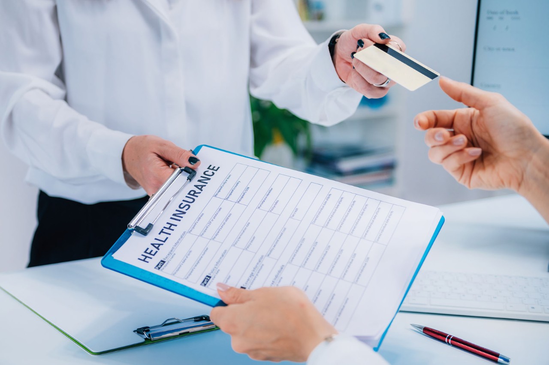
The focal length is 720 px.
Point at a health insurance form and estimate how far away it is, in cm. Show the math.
Location: (288, 238)
Edges: (133, 234), (420, 258)
Size in pixels = sqrt((420 - 133)**2 + (258 - 234)**2) = 288 px
Actual size ~ 32.2 cm
Depth = focal length * actual size / size in pixels = 720 * 32.2 / 288 = 80.5 cm
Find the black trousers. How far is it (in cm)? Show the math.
Location: (78, 228)
Edges: (33, 241), (146, 201)
Size in pixels = sqrt((146 - 33)**2 + (241 - 201)**2) = 120 px
Actual size ~ 18.6 cm
Depth = focal length * actual size / size in pixels = 720 * 18.6 / 120 = 111.6 cm
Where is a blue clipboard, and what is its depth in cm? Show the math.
Location: (200, 295)
Edges: (101, 262), (417, 273)
Size in pixels = sqrt((417 - 101)**2 + (273 - 262)**2) = 316 px
Actual size ~ 33.9 cm
Depth = focal length * actual size / size in pixels = 720 * 33.9 / 316 = 77.2 cm
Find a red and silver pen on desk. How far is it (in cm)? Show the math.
Location: (463, 344)
Edges: (410, 324), (510, 361)
Size in pixels = sqrt((510 - 410)**2 + (361 - 324)**2) = 107 px
Actual size ~ 12.0 cm
Depth = focal length * actual size / size in pixels = 720 * 12.0 / 107 = 80.7 cm
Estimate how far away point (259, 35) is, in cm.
117.4
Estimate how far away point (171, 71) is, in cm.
107.7
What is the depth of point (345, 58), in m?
1.009
